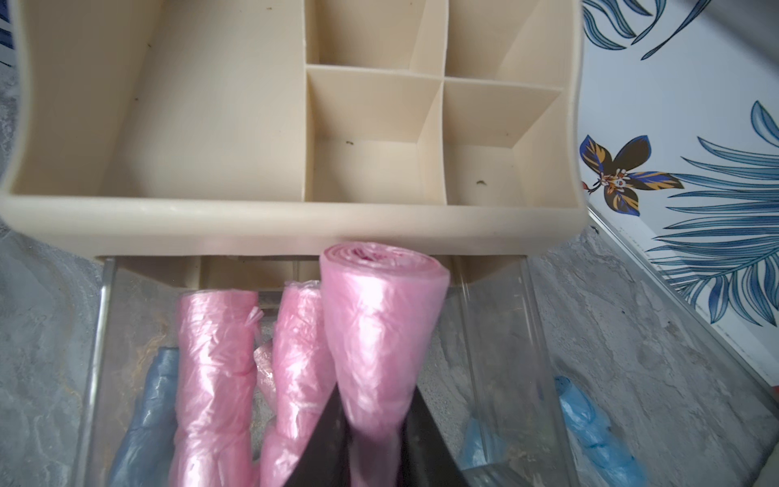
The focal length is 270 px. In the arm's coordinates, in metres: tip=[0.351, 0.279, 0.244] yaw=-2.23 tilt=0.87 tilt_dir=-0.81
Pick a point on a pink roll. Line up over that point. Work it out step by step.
Pink roll: pixel (379, 328)
Going straight down, the gripper lands at: (379, 393)
Offset right in the picture ≈ -0.006 m
Offset up in the picture ≈ 0.017 m
Picture right, in the arm's axes = (cos(yaw), sin(yaw)) = (cos(-2.23), sin(-2.23)) = (-0.612, -0.790)
Picture up, in the arm's axes = (-sin(yaw), cos(yaw)) = (0.790, -0.612)
Move = offset right * picture right + offset up * picture up = -0.006 * (-0.612, -0.790) + 0.017 * (0.790, -0.612) = (0.017, -0.006) m
Target = tip + move = (0.351, 0.279) + (0.017, -0.006) = (0.368, 0.273) m
Length of the move = sqrt(0.017^2 + (-0.006)^2) = 0.018 m
Lined up before moving (within 0.02 m)? 0.018 < 0.02, so yes
